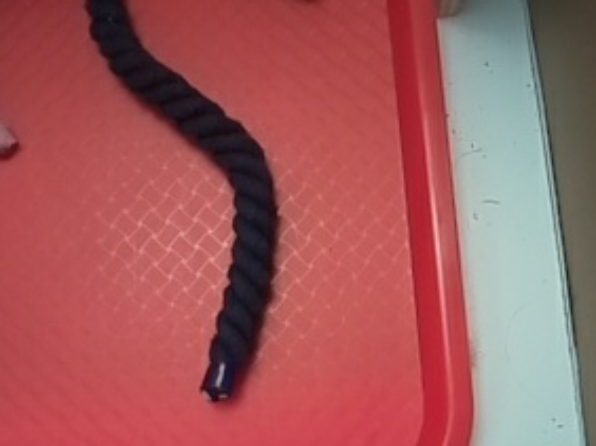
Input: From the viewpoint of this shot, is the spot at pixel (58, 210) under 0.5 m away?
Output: Yes
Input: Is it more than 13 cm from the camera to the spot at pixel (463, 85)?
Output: Yes
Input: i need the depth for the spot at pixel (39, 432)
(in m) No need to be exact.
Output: Looks like 0.29 m.
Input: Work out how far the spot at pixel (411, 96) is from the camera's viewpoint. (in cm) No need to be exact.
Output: Around 31 cm.
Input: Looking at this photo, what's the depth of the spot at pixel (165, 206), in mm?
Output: About 310 mm from the camera.
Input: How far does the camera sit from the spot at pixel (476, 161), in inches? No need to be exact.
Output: Close to 12 in.
